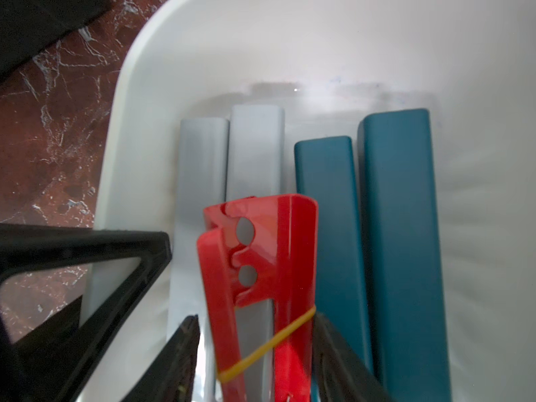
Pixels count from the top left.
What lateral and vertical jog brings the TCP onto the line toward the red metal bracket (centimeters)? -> right 1.1 centimetres / up 4.0 centimetres
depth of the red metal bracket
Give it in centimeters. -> roughly 9.3 centimetres
